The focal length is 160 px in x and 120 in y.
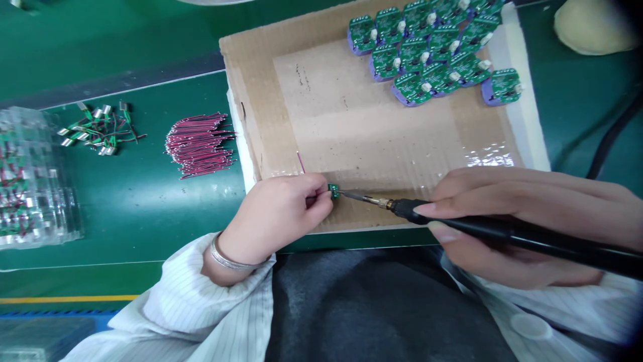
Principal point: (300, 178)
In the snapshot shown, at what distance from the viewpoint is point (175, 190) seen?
24.0cm

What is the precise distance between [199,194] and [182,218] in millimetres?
58

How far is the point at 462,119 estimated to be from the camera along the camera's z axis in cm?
18.3

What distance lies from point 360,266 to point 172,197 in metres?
0.296

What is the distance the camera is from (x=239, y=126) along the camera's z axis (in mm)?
219

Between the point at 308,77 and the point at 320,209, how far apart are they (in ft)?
0.721

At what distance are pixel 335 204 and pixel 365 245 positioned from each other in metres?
0.089

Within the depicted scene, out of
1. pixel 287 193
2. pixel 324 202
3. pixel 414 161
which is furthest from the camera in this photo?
pixel 414 161

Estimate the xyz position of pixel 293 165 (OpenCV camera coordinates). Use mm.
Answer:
(-9, -23, 209)

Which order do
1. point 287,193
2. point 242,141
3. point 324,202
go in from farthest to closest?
point 242,141 > point 324,202 > point 287,193

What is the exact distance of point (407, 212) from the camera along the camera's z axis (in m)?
0.116

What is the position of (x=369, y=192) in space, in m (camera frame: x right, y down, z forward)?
(0.087, 0.023, 0.197)

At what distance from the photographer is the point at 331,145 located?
7.96 inches

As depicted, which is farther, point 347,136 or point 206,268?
point 347,136

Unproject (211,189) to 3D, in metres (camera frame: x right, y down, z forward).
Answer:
(-0.132, 0.021, 0.232)

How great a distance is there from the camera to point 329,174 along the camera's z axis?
0.204 metres

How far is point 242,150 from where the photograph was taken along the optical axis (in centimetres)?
21.9

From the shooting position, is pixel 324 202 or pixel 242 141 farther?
pixel 242 141

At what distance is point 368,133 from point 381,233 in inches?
6.91

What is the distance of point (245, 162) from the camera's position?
21.9 cm

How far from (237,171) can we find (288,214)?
0.456 ft

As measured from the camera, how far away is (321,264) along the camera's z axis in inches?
6.81
